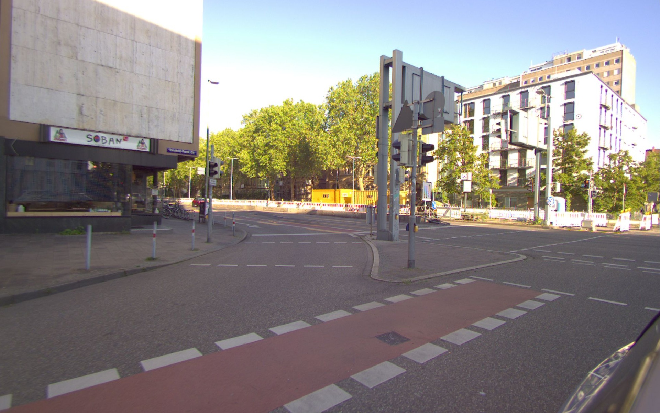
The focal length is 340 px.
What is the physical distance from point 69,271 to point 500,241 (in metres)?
13.6

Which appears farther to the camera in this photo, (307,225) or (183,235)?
(307,225)

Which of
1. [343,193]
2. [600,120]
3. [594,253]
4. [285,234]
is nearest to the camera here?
[594,253]

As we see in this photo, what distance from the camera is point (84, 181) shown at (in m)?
12.1

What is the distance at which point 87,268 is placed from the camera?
7017mm

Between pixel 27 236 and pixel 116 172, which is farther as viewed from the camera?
pixel 116 172

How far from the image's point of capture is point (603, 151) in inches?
1842

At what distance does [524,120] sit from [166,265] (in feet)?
67.3

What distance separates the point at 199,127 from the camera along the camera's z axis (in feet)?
47.7

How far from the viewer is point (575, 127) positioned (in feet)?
132

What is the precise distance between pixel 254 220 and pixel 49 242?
1479 centimetres

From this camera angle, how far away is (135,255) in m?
9.16

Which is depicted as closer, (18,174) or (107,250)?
(107,250)

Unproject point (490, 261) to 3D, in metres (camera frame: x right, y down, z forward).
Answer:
(4.33, 1.47, 8.95)

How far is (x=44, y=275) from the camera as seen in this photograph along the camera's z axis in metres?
6.29

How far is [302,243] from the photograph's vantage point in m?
12.4

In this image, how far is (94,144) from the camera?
12096mm

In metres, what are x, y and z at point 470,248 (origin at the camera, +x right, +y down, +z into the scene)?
(4.69, 1.44, 11.06)

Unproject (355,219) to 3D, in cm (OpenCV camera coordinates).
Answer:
(231, 125, 2656)

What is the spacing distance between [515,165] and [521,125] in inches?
1344

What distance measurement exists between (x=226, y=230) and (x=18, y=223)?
7.21 m

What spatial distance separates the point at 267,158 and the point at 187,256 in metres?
59.3

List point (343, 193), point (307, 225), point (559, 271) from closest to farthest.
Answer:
point (559, 271)
point (307, 225)
point (343, 193)
